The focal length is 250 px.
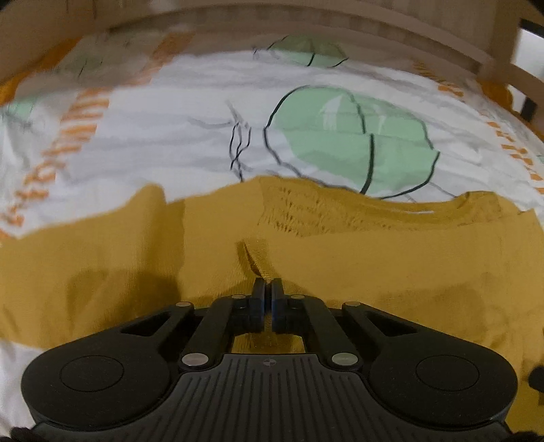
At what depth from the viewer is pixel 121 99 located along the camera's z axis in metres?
0.319

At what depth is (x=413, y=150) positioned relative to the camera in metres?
0.269

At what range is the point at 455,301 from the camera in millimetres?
142

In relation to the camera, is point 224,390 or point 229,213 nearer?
point 224,390

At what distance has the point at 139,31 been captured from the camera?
23.11 inches

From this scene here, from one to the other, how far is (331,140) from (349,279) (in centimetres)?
18.6

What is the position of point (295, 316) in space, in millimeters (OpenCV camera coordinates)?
(11, 38, 101)

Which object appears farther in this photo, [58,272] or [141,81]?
[141,81]

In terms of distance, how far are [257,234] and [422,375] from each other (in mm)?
148

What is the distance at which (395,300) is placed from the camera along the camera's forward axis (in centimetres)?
14.3

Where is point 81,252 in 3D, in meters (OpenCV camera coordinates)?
(-0.146, 0.020, 0.158)

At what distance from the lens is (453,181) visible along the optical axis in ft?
0.800

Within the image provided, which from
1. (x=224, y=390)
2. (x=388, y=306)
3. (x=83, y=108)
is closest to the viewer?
(x=224, y=390)

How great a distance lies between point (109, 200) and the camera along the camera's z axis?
0.658 feet

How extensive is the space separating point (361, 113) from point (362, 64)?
15.53 inches

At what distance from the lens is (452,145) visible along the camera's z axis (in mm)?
286

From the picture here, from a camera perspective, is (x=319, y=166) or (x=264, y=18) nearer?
(x=319, y=166)

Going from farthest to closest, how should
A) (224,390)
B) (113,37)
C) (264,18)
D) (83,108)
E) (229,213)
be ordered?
(264,18), (113,37), (83,108), (229,213), (224,390)

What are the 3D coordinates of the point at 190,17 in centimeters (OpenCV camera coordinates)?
(-30.6, -81.6, 69.4)

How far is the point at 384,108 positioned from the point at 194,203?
0.306 metres

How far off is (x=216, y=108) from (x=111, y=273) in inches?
10.59

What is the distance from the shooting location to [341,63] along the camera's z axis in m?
0.536
